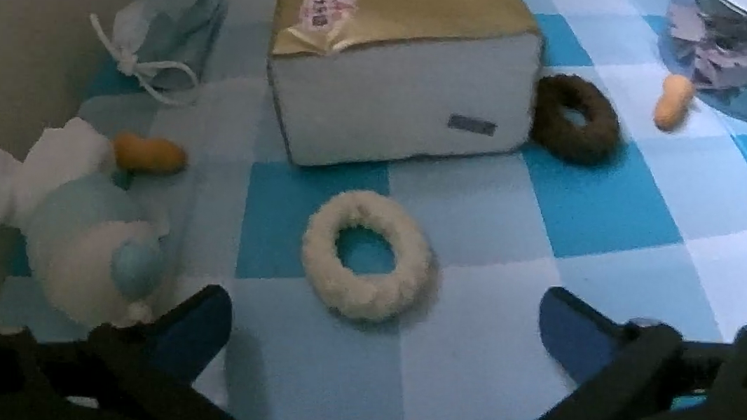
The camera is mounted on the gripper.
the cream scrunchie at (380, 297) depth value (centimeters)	15.3
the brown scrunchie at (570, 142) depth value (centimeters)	19.4
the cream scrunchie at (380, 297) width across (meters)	0.039
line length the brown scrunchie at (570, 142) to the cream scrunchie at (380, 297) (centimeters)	9.7
